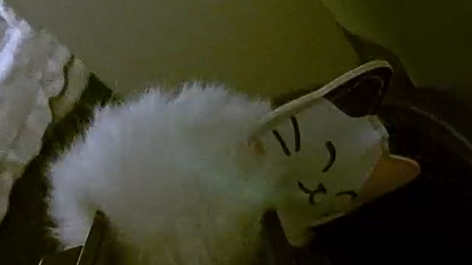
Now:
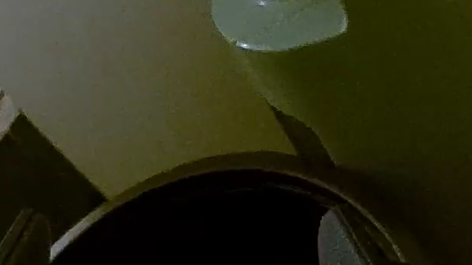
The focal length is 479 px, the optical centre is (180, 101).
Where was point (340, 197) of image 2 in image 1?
[424, 115]
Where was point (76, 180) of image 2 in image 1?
hidden
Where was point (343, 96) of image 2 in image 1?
[420, 15]
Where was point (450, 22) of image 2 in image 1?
out of view
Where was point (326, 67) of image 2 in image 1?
out of view
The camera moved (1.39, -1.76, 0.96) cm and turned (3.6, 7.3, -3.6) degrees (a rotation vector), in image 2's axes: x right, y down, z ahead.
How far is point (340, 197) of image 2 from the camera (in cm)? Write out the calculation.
Match in image 1: (424, 115)
Lens distortion: too large to triangulate
Depth by eye ≈ 20.7 cm
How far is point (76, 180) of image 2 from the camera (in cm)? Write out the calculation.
Match in image 1: hidden, so can't triangulate
Depth by eye ≈ 93.2 cm
